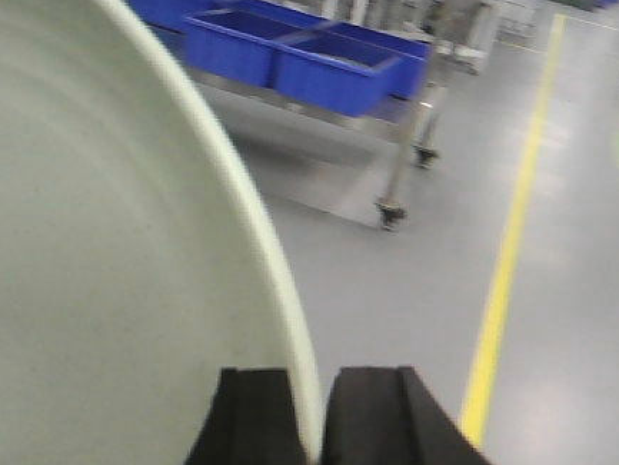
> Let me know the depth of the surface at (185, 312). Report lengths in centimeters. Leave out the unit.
13.9
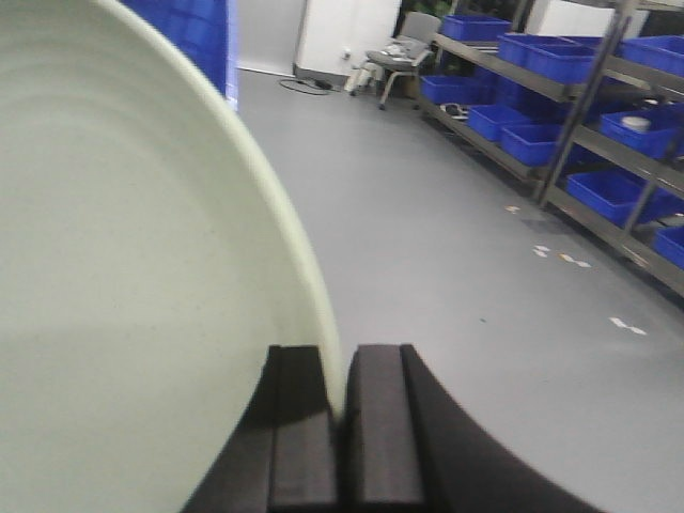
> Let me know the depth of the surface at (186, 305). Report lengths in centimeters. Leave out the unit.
14.9
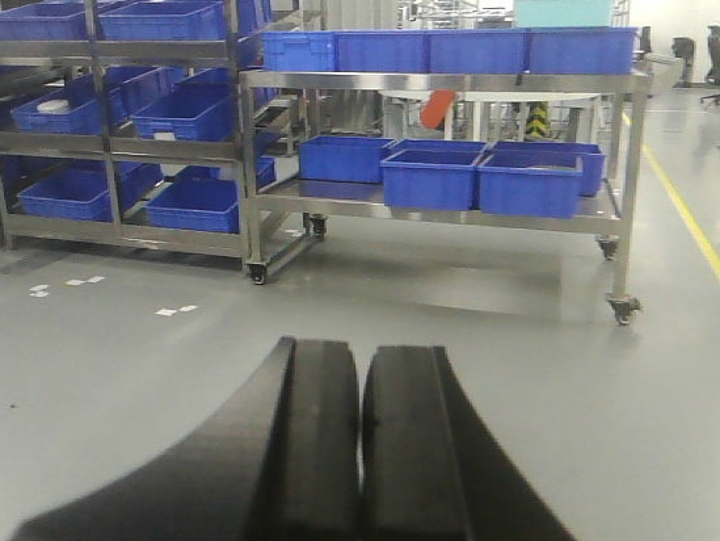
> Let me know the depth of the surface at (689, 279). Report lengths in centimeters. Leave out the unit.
267.1
